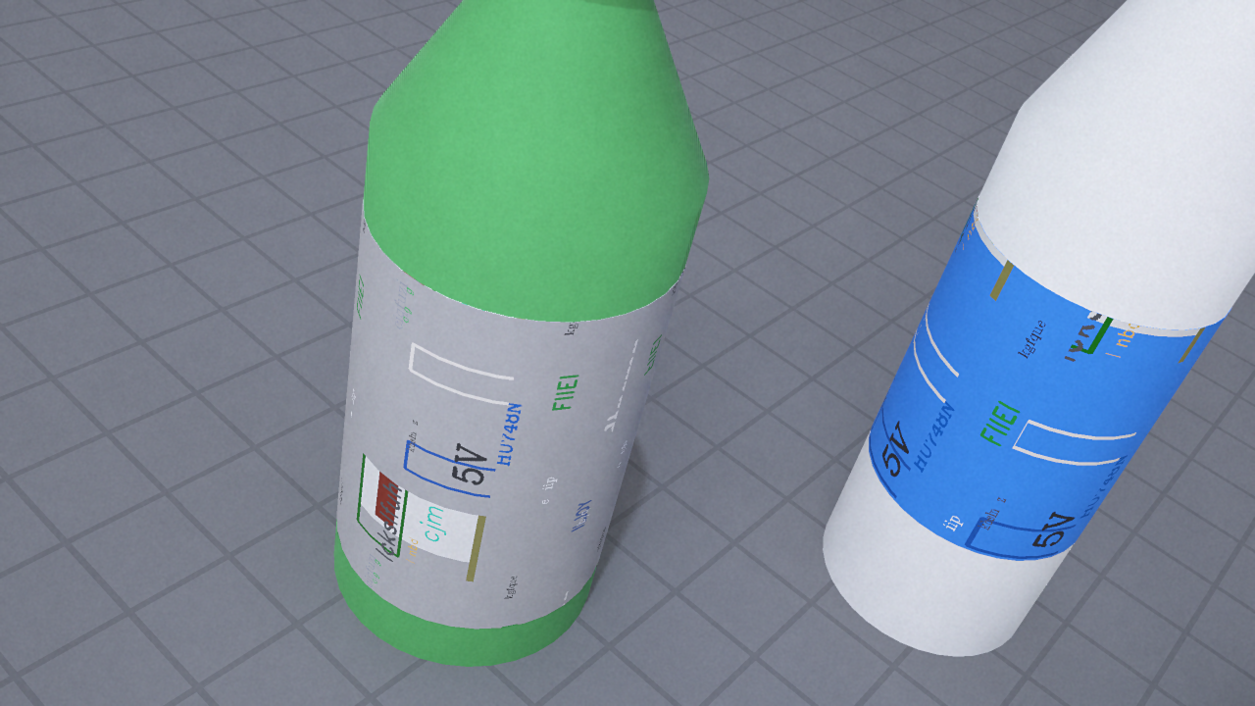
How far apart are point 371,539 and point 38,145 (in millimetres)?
232

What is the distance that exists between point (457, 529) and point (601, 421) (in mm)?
41

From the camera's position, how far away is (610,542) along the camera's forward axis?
0.328 m

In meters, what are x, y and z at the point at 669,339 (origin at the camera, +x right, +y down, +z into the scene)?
(0.014, -0.004, 0.403)

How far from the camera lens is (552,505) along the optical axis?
257 millimetres

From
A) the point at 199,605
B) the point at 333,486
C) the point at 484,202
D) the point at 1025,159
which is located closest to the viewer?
the point at 484,202

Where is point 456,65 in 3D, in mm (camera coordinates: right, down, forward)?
(-30, -51, 211)

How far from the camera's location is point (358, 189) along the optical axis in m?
0.433

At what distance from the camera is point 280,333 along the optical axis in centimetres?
36.5

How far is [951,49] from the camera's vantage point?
2.146ft

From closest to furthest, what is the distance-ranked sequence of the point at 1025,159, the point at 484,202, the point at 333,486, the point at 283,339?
1. the point at 484,202
2. the point at 1025,159
3. the point at 333,486
4. the point at 283,339

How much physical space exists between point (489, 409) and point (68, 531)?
12.9 centimetres

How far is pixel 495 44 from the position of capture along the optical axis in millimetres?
207

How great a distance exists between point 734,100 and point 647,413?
0.228 meters

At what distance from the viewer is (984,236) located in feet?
0.877

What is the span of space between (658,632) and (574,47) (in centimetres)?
16.3

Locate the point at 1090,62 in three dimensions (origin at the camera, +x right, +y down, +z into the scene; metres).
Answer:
(0.095, -0.060, 0.245)

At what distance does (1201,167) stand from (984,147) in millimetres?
347

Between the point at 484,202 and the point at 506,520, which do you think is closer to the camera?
the point at 484,202

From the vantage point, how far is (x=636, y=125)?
0.697 feet

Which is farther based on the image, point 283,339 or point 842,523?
point 283,339

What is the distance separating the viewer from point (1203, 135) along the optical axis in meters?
0.231

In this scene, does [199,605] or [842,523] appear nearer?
[199,605]
